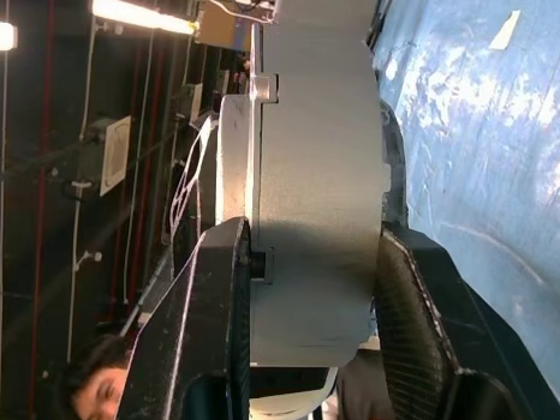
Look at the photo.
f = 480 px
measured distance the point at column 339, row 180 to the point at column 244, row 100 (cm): 3.1
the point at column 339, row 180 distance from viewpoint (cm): 9.1
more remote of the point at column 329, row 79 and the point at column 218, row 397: point at column 329, row 79
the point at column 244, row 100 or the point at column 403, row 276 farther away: point at column 244, row 100
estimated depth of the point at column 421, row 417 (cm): 7.0
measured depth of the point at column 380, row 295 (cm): 9.0
